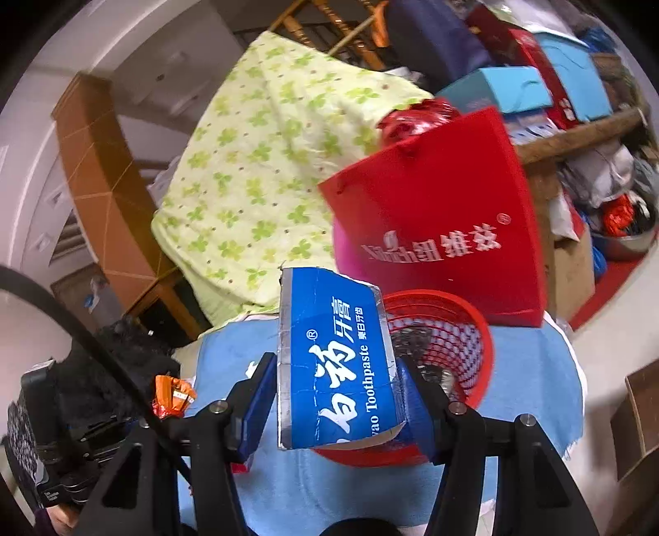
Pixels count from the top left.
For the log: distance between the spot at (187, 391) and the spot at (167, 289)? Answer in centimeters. That's roughly 116.9 centimeters.
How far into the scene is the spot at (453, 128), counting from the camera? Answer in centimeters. I'd estimate 21.4 centimeters.
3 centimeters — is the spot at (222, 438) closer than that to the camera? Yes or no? no
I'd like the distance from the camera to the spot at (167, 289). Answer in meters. Its depth is about 1.114 meters.
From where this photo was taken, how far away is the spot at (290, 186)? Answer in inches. About 43.8 inches.
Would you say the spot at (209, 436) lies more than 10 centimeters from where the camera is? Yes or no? no
